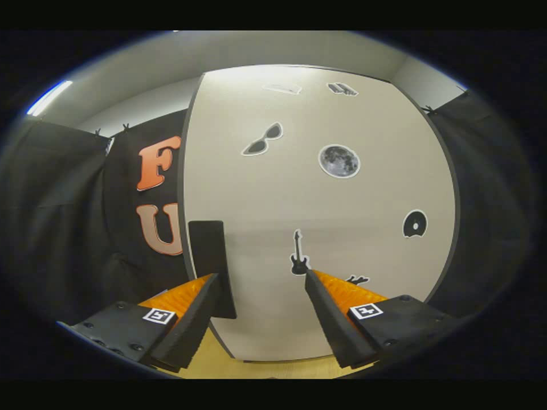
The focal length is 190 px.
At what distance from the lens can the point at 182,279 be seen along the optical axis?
2.362ft

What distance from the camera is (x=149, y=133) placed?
0.860 meters

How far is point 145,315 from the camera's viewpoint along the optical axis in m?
0.063

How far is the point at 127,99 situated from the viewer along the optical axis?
152.2 cm

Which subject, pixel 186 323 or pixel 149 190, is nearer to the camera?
pixel 186 323

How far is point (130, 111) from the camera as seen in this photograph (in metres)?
1.470

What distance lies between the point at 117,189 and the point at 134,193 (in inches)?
7.19

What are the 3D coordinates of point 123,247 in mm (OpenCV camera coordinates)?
(-835, 269, 769)

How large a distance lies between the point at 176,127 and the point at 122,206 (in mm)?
593

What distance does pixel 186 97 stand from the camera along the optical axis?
145.1 cm

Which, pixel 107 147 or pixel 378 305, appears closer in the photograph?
pixel 378 305

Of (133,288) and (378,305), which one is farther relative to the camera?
(133,288)

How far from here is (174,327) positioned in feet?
0.209

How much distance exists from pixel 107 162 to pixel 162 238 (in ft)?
2.591

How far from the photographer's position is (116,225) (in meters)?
0.782

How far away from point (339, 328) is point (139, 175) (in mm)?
1081

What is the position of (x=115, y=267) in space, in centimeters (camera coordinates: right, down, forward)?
(-89.3, 40.5, 72.1)
